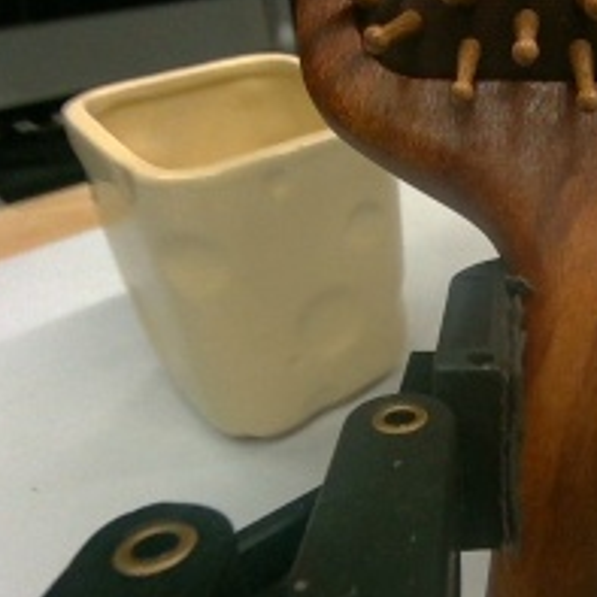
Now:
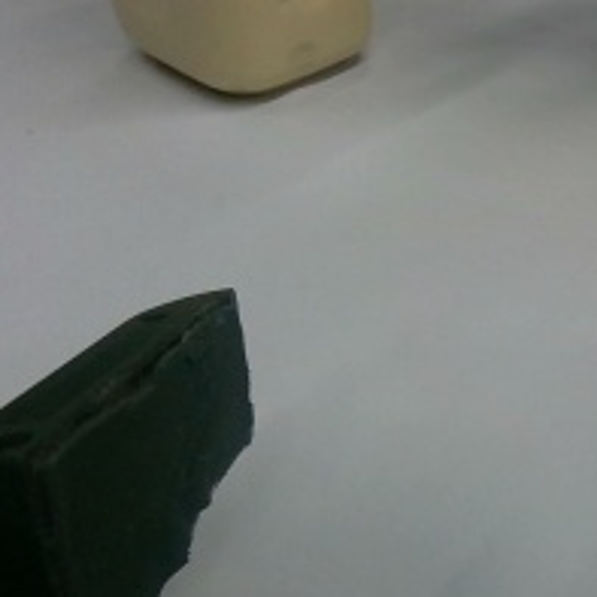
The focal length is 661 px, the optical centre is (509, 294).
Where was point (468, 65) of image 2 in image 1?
hidden
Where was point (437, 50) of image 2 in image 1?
hidden
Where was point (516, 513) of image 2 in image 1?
out of view
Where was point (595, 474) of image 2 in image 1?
out of view
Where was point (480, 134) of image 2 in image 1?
hidden
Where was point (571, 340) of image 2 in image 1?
out of view
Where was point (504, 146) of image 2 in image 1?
hidden
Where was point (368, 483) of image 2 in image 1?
out of view
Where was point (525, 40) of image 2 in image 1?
hidden
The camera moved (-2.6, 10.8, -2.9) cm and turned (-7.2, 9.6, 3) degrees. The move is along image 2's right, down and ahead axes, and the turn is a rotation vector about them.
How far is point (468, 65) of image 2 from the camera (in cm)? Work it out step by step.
Match in image 1: hidden, so can't triangulate
Estimated depth ≈ 30.5 cm
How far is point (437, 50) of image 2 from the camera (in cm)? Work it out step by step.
Match in image 1: hidden, so can't triangulate
Estimated depth ≈ 31.4 cm
